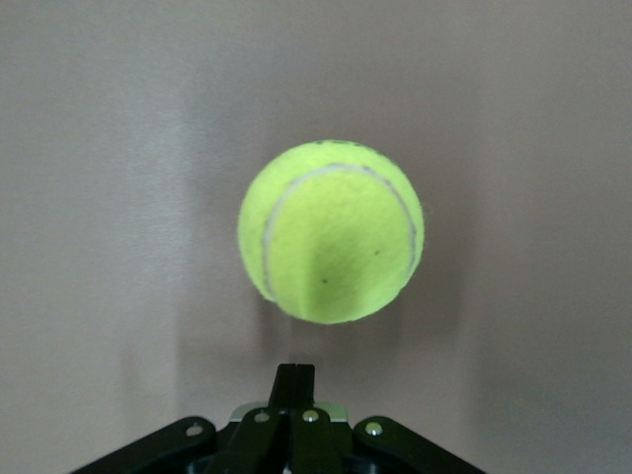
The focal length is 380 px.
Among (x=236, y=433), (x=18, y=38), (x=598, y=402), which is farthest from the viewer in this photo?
(x=598, y=402)

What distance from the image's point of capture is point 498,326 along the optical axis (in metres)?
0.18

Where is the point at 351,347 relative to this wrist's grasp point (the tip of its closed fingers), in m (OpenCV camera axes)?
(0.025, -0.015, 0.007)

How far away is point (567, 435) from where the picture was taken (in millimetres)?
187

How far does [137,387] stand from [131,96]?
12.1 cm

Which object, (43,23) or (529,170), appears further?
(529,170)

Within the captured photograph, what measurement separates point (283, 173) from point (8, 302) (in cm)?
12.8

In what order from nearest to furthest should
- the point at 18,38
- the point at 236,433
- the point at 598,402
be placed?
1. the point at 236,433
2. the point at 18,38
3. the point at 598,402

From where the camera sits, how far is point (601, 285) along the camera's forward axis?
7.13 inches

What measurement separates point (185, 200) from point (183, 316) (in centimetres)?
4.9

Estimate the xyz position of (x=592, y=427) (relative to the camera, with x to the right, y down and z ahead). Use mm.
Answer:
(135, 92, 188)

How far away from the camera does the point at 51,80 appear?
0.15 metres

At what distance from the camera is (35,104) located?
14.8cm

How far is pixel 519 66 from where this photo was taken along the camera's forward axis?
16.7cm

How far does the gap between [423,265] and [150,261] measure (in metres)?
0.12

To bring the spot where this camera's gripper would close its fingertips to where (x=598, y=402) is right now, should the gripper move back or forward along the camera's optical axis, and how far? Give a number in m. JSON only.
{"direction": "forward", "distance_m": 0.023}

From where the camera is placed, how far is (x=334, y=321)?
13.2cm

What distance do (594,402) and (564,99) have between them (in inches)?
5.77

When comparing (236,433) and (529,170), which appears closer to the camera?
(236,433)

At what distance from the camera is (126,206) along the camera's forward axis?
0.509ft

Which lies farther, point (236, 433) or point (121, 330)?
point (121, 330)

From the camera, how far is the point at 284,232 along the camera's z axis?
0.392 feet

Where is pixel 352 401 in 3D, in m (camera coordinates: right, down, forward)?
(0.015, 0.073, 0.174)

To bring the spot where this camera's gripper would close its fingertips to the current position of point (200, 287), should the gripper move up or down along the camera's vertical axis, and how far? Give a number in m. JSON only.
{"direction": "up", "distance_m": 0.043}

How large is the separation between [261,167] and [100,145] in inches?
2.53

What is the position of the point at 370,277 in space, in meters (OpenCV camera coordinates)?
(0.017, 0.012, 0.124)

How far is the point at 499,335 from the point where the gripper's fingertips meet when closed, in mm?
97
